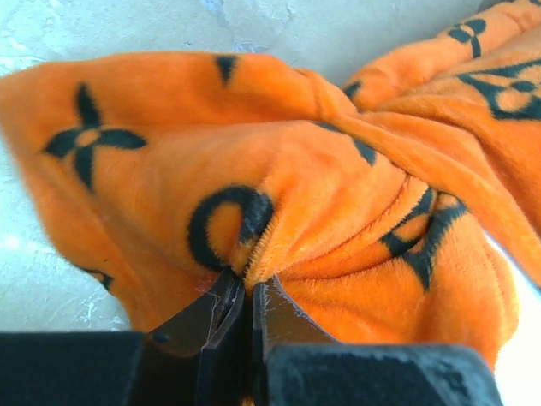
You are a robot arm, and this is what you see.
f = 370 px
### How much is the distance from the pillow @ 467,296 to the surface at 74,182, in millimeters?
189

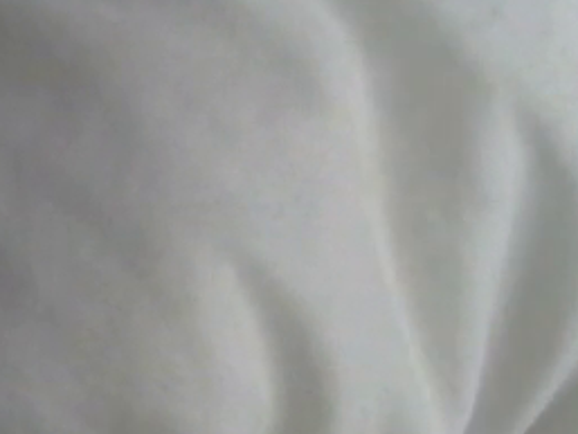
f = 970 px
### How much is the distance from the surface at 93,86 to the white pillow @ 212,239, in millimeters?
17

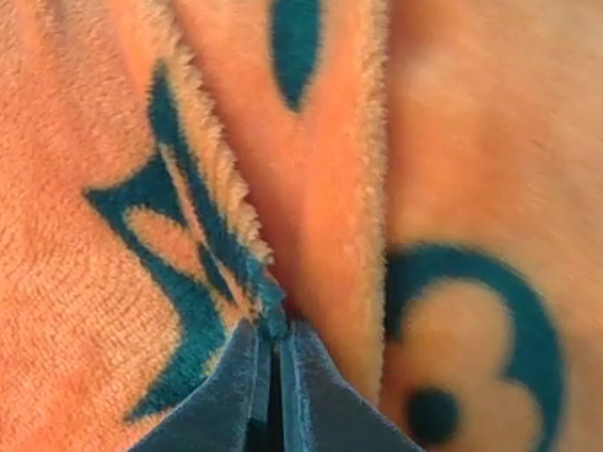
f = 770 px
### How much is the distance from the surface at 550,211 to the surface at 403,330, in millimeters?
34

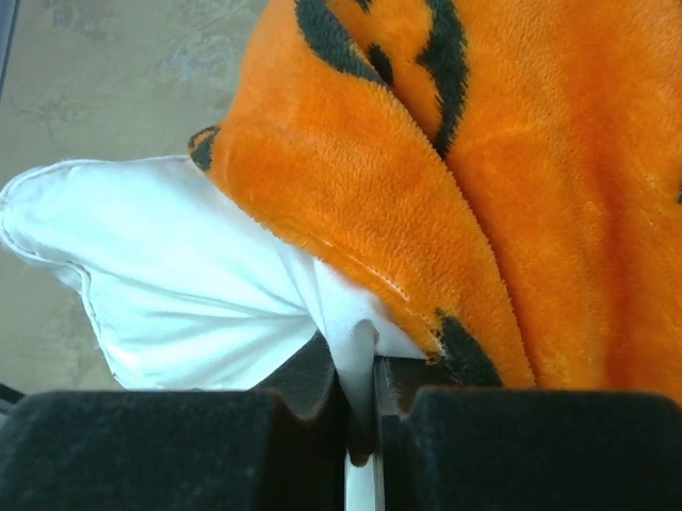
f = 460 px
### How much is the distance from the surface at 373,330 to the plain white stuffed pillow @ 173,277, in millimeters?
92

